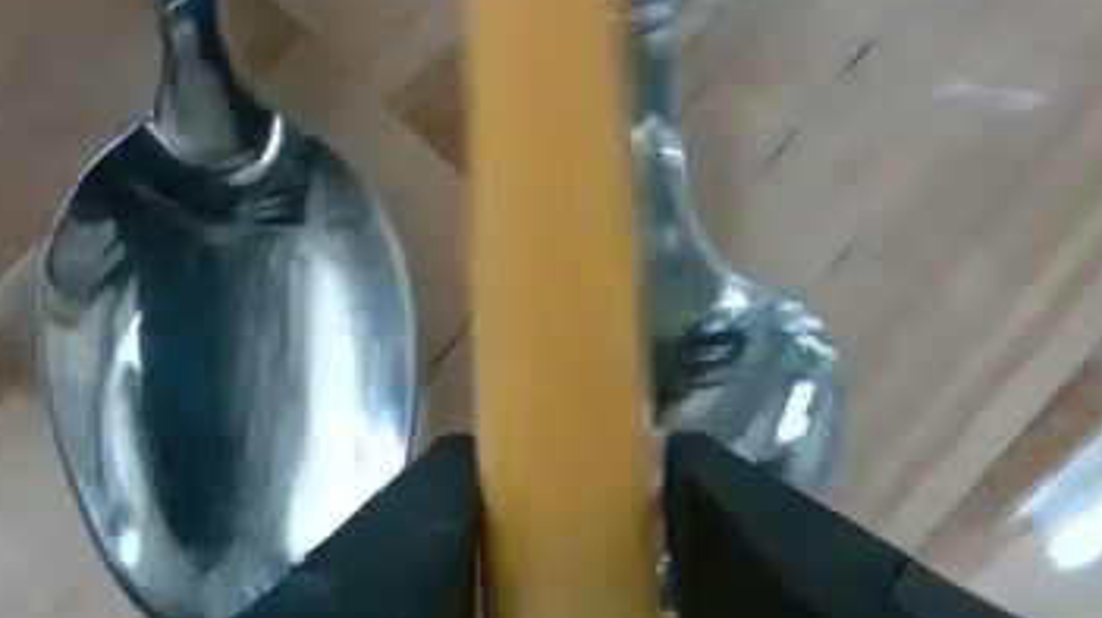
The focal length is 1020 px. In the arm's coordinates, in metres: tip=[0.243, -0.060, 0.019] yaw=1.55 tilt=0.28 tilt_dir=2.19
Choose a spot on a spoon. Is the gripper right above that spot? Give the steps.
Spoon: pixel (569, 205)
Where the gripper would land: (580, 483)
Gap right in the image: about -0.005 m
Gap up in the image: about 0.031 m
Image right, in the arm's axes = (cos(yaw), sin(yaw)) = (cos(1.55), sin(1.55)) = (0.021, 1.000)
Image up, in the arm's axes = (-sin(yaw), cos(yaw)) = (-1.000, 0.021)
Move = gap right * image right + gap up * image up = -0.005 * (0.021, 1.000) + 0.031 * (-1.000, 0.021) = (-0.031, -0.004) m
New position = tip + move = (0.243, -0.060) + (-0.031, -0.004) = (0.212, -0.064) m
Length of the move = sqrt((-0.031)^2 + (-0.004)^2) = 0.031 m
Lined up (within 0.02 m)? 0.031 >= 0.02, so no
